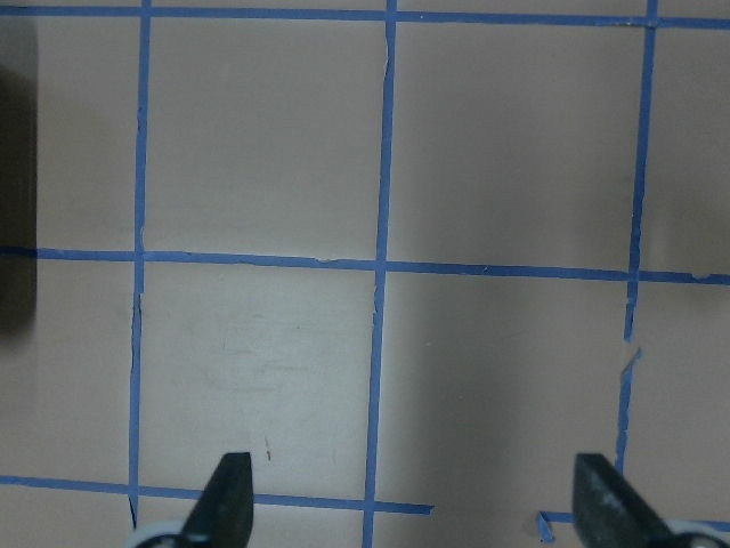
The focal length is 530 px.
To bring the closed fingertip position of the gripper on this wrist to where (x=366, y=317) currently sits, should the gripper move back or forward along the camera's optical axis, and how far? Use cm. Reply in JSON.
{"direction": "forward", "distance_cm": 35.8}

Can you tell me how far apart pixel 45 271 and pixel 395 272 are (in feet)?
1.157

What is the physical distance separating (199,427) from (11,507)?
0.719 ft

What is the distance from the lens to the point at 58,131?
0.525 meters

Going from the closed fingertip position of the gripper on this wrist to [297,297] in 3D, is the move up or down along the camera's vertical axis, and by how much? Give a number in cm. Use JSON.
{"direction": "up", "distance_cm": 3.7}

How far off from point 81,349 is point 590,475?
529 millimetres

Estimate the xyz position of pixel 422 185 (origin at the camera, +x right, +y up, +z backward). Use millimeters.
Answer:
(53, 87, -510)

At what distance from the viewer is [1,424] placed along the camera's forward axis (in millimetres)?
542

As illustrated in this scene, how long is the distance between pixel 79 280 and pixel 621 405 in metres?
0.548

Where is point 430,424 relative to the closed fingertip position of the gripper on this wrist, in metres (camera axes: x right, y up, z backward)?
(0.049, -0.088, -0.359)

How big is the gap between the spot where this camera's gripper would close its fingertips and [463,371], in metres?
0.366

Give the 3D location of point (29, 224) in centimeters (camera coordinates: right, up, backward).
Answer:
(-34.1, 5.2, -53.1)

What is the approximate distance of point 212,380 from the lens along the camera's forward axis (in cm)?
52.9

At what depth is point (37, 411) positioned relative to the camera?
540 millimetres

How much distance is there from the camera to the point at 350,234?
1.691 feet

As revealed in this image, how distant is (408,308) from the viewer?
51.6 cm

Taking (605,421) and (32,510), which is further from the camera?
(32,510)

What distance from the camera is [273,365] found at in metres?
0.525

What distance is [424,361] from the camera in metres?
0.517

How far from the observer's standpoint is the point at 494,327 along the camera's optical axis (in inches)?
20.16

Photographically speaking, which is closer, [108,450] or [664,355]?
[664,355]

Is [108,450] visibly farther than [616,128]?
Yes

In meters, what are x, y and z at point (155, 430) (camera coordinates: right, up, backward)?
(-0.214, -0.156, -0.534)

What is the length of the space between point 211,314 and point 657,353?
43.4 cm

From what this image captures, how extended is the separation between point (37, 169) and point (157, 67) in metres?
0.159
